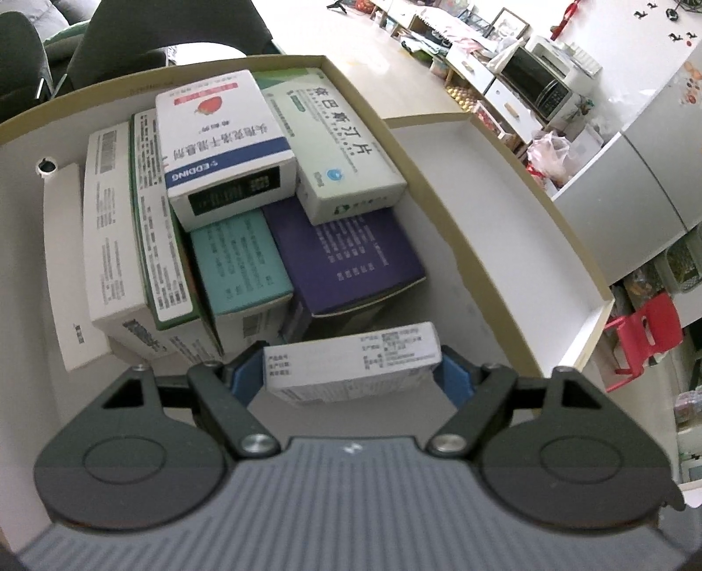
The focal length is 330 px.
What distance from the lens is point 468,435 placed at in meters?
0.06

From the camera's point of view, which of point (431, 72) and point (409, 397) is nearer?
point (409, 397)

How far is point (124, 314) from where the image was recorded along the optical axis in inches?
4.62

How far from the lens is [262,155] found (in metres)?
0.14

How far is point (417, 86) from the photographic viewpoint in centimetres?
201.3

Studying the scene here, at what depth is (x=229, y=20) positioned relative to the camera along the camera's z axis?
564mm

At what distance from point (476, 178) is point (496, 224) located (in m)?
0.07

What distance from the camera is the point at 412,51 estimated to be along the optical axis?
222.4 centimetres

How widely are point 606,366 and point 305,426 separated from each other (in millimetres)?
1812

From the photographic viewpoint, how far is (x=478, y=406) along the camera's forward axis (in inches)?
2.93

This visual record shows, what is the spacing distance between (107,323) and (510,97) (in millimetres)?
2162

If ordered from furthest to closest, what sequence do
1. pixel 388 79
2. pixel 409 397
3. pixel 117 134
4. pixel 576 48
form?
pixel 388 79 → pixel 576 48 → pixel 409 397 → pixel 117 134

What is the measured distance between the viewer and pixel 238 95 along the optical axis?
151mm

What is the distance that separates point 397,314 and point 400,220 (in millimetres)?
60

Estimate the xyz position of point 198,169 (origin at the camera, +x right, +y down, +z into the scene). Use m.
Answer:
(-0.068, -0.046, 0.128)

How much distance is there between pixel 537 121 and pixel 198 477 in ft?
6.73

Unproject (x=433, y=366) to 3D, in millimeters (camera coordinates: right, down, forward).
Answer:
(33, 38, 127)

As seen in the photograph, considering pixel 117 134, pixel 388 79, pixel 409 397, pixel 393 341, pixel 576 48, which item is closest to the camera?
pixel 393 341

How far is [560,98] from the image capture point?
52.82 inches

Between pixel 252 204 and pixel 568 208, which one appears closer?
pixel 252 204

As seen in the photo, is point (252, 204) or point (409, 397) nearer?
point (252, 204)

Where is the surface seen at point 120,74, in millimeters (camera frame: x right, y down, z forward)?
(-614, -525, 574)

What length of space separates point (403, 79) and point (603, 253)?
172.2cm
